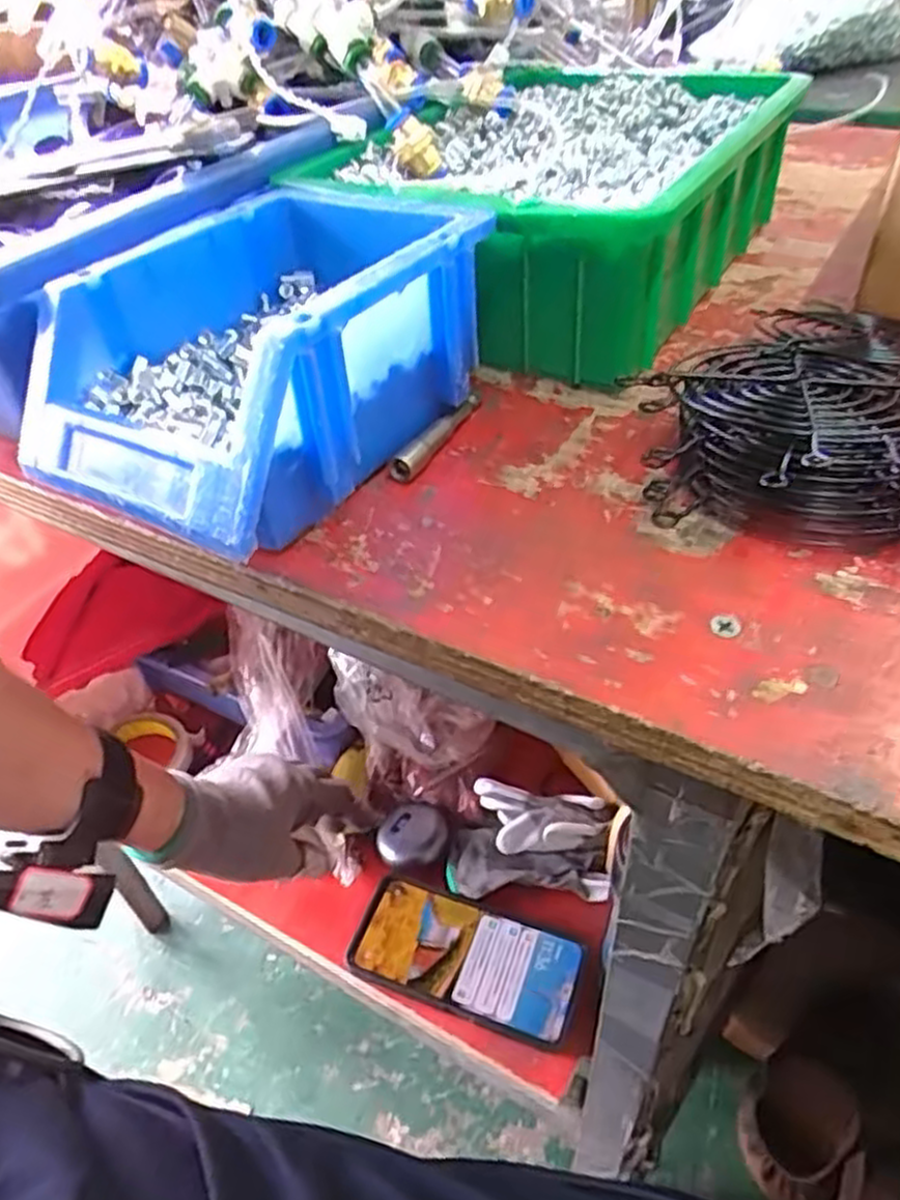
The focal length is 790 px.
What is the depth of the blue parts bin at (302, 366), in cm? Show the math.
Edges: (27, 375), (474, 372)
True size across the line of sight ~ 16.1 cm
Size in the image = sqrt((474 - 27)**2 + (375 - 372)**2) = 447 px
Distance from the camera = focal length * true size / size in the image = 790 * 16.1 / 447 = 28.5 cm
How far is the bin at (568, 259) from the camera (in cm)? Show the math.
Edges: (482, 361), (807, 80)
True size across the line of sight ~ 21.6 cm
Size in the image = sqrt((807 - 482)**2 + (361 - 80)**2) = 430 px
Distance from the camera = focal length * true size / size in the image = 790 * 21.6 / 430 = 39.7 cm
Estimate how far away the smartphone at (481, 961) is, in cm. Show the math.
Edges: (359, 924), (573, 998)
True size across the line of sight ~ 16.5 cm
Size in the image = sqrt((573 - 359)**2 + (998 - 924)**2) = 226 px
Distance from the camera = focal length * true size / size in the image = 790 * 16.5 / 226 = 57.7 cm
